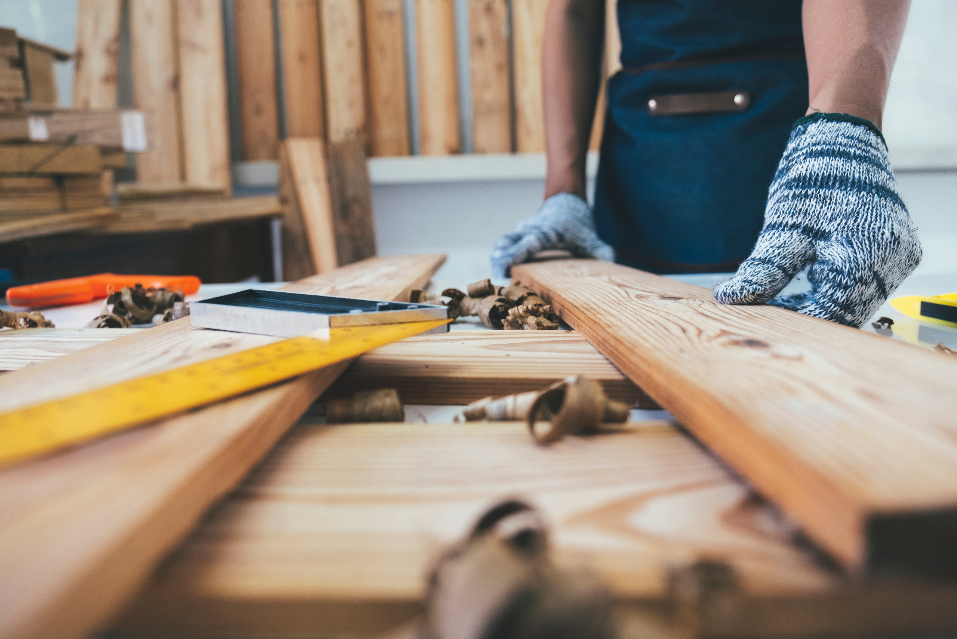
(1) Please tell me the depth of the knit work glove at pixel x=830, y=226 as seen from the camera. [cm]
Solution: 64 centimetres
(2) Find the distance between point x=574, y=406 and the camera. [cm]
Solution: 43 centimetres
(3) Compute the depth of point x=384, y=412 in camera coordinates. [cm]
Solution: 49 centimetres
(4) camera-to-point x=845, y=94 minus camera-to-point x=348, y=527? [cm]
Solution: 32 centimetres
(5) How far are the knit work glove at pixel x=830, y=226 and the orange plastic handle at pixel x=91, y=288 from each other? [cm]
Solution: 76 centimetres
